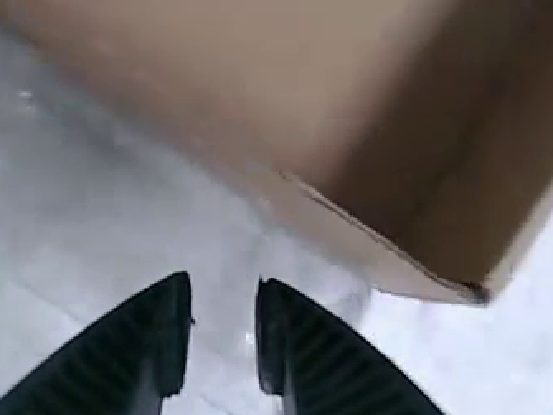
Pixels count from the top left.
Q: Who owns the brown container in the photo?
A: Can't tell from the photo.
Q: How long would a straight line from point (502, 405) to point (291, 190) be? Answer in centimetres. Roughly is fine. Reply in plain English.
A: Best guess: 10cm.
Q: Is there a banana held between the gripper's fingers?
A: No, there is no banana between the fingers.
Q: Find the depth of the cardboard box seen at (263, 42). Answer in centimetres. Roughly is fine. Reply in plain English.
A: About 19cm from the camera.
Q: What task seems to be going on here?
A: A gripper seems to be moving near an open box, perhaps to put something in it or take something out.
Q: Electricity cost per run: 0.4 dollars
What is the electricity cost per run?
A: The electricity cost per run is 0.4 dollars.
